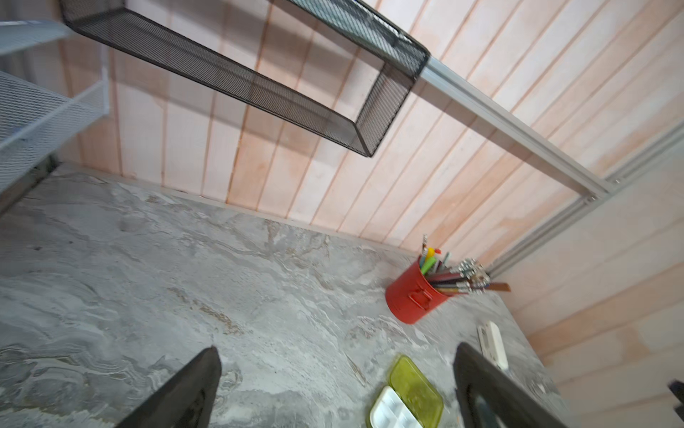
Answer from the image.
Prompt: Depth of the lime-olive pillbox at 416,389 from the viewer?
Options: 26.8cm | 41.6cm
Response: 41.6cm

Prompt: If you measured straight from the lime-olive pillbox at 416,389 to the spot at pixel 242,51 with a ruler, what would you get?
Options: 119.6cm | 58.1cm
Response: 58.1cm

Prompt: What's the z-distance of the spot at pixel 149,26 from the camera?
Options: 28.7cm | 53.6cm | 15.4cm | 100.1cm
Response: 28.7cm

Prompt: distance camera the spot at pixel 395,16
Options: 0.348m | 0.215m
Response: 0.348m

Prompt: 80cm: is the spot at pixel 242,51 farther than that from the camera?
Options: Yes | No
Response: No

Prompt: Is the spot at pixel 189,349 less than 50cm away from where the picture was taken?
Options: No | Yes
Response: Yes

